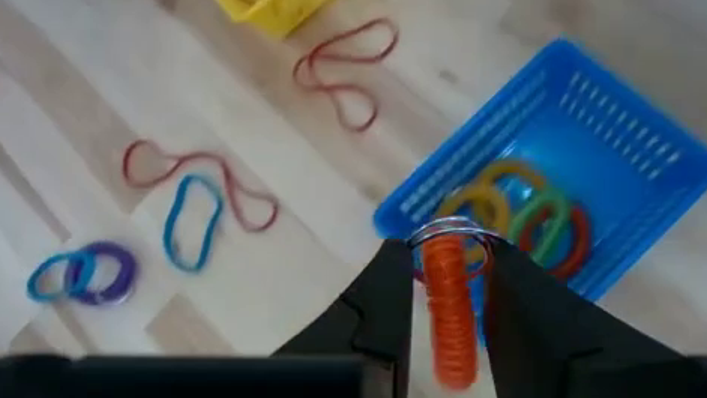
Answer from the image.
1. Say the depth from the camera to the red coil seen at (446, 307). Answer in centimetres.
It's roughly 9.7cm from the lens.
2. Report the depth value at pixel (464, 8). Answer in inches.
It's about 13.7in away.
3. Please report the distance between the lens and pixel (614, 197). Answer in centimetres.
It's roughly 29.1cm from the lens.
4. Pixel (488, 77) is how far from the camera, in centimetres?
That's 33.2cm.
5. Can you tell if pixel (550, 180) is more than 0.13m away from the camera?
yes
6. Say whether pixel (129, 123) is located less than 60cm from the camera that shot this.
yes
